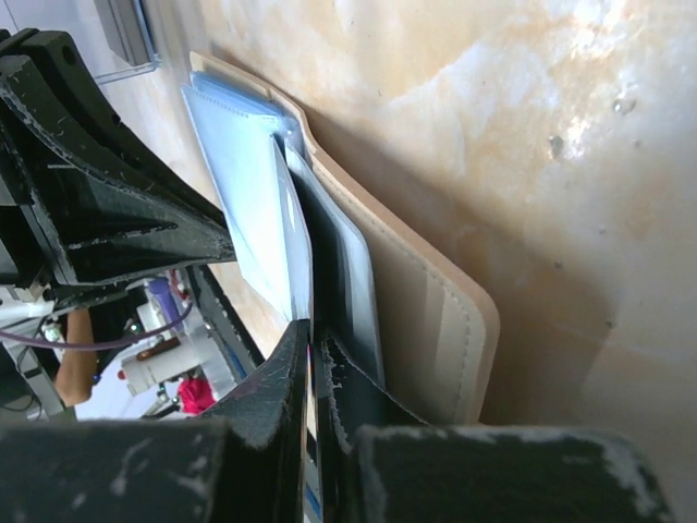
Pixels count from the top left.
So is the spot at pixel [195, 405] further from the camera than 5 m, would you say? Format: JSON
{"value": false}
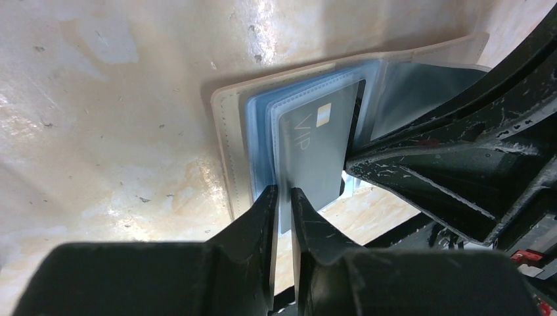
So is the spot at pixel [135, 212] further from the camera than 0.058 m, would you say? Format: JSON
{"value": true}
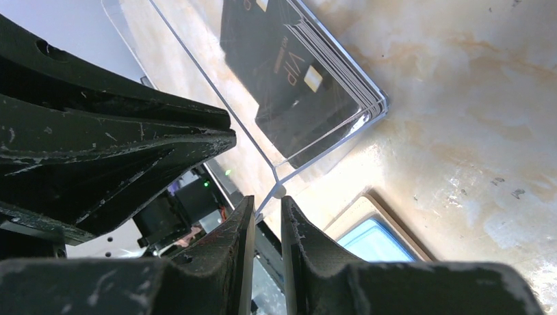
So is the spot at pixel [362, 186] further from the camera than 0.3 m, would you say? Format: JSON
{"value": false}
